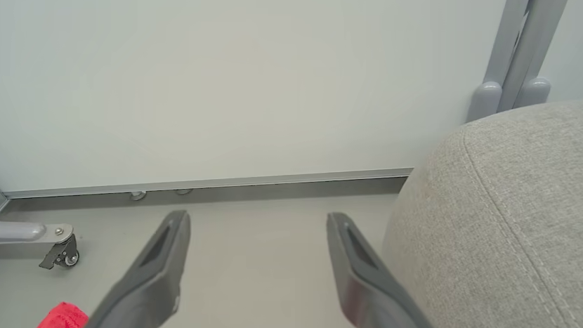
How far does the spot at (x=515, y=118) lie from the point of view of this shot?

Its depth is about 307 millimetres.

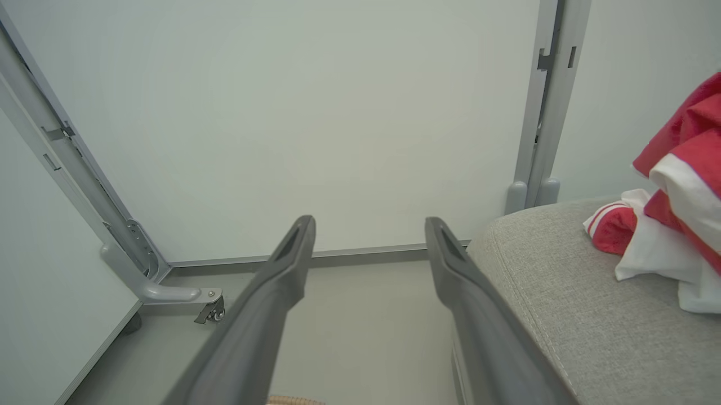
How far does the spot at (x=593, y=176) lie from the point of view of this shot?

Its depth is about 596 millimetres.

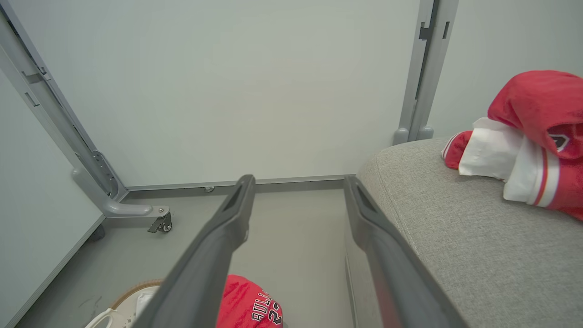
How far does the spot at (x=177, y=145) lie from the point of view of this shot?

Its depth is about 698 millimetres.

